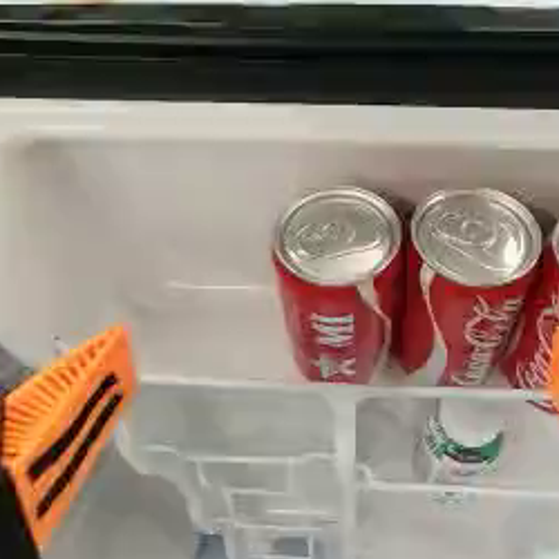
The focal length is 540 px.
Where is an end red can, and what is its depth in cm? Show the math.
Position in the image: (336, 256)
Edge pixels: (280, 286), (401, 286)
Size in the image = 401 − 280 = 121 px
True size ≈ 5.0 cm
Distance from the camera = focal length × true size ÷ size in the image = 540 × 5.0 ÷ 121 = 22.3 cm
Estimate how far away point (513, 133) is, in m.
0.211
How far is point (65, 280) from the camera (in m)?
0.260
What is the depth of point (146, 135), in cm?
22.0
